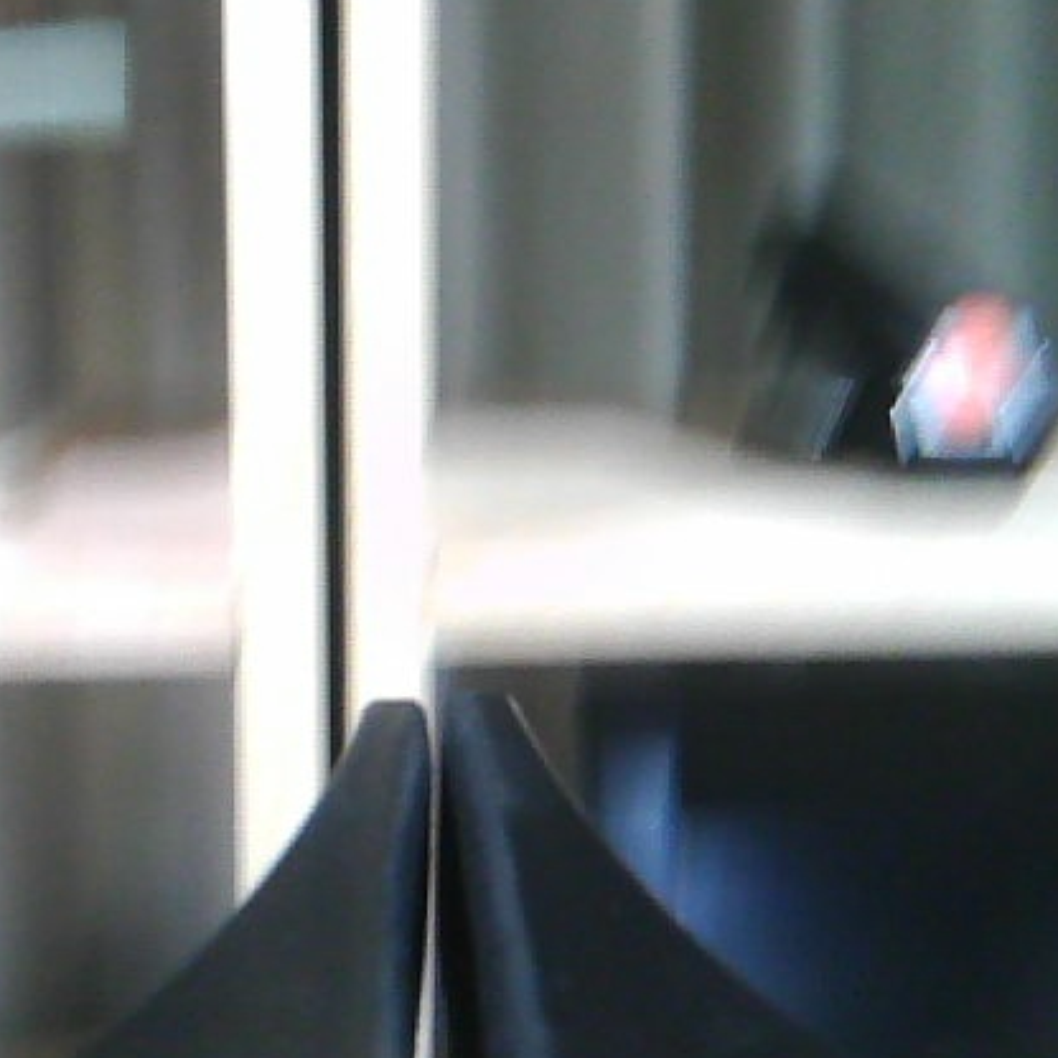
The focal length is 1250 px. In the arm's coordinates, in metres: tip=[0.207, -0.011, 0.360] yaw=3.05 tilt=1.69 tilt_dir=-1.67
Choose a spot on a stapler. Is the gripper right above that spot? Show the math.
Stapler: at (934, 392)
Where the gripper would land: (432, 780)
Error right in the picture ≈ 0.152 m
Error up in the picture ≈ 0.246 m
Picture right, in the arm's axes = (cos(yaw), sin(yaw)) = (cos(3.05), sin(3.05)) = (-0.996, 0.091)
Picture up, in the arm's axes = (-sin(yaw), cos(yaw)) = (-0.091, -0.996)
Move = error right · picture right + error up · picture up = 0.152 · (-0.996, 0.091) + 0.246 · (-0.091, -0.996) = (-0.174, -0.231) m
Target = tip + move = (0.207, -0.011) + (-0.174, -0.231) = (0.033, -0.242) m
Distance to move = √((-0.174)² + (-0.231)²) = 0.289 m
Lined up (within 0.02 m)? 0.289 ≥ 0.02, so no
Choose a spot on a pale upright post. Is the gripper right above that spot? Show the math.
Pale upright post: at (286, 296)
Where the gripper would land: (432, 780)
Error right in the picture ≈ -0.027 m
Error up in the picture ≈ 0.168 m
Picture right, in the arm's axes = (cos(yaw), sin(yaw)) = (cos(3.05), sin(3.05)) = (-0.996, 0.091)
Picture up, in the arm's axes = (-sin(yaw), cos(yaw)) = (-0.091, -0.996)
Move = error right · picture right + error up · picture up = -0.027 · (-0.996, 0.091) + 0.168 · (-0.091, -0.996) = (0.012, -0.170) m
Target = tip + move = (0.207, -0.011) + (0.012, -0.170) = (0.219, -0.181) m
Distance to move = √(0.012² + (-0.170)²) = 0.170 m
Lined up (within 0.02 m)? 0.170 ≥ 0.02, so no
